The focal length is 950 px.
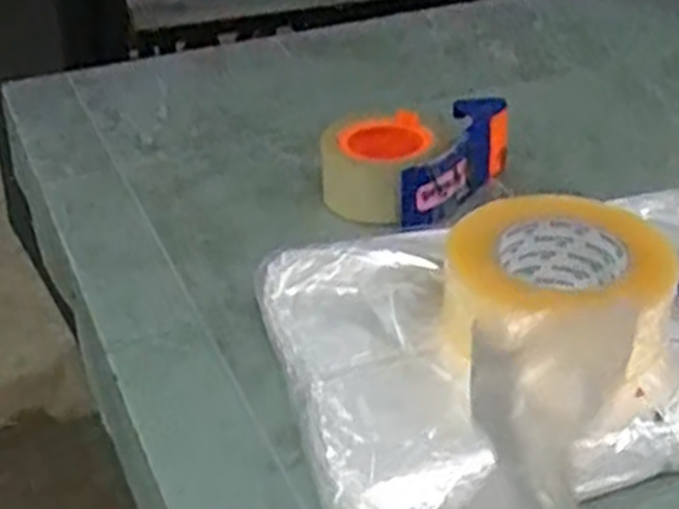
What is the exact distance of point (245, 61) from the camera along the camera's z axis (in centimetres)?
109.1

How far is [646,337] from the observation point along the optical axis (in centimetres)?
54.5

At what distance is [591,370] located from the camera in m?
0.534

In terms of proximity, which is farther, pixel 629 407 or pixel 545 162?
pixel 545 162

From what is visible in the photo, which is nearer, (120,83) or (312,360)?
(312,360)

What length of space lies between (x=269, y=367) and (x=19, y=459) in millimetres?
1361

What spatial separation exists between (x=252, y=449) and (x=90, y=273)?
27.6 cm

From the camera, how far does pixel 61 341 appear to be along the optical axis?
2.063 meters

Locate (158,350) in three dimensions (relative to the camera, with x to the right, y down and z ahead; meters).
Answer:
(-0.122, 0.065, 0.651)

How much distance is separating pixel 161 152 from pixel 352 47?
337 mm

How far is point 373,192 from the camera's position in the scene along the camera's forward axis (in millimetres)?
748

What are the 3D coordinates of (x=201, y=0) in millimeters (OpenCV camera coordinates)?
(-267, -492, 1857)

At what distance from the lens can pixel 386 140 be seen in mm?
797

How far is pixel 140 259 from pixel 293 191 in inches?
6.32

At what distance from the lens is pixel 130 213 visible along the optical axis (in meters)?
0.788

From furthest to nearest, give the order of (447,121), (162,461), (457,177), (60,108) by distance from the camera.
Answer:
(60,108)
(447,121)
(457,177)
(162,461)

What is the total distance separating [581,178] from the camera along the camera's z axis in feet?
2.752

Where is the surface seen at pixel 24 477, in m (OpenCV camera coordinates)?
(-0.584, 0.414, 1.794)

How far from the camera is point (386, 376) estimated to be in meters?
0.542

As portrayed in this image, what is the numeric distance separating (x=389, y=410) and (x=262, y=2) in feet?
4.988

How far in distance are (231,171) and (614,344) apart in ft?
1.570

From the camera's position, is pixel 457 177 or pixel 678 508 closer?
pixel 678 508

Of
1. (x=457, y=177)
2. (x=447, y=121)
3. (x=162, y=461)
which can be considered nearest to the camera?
(x=162, y=461)
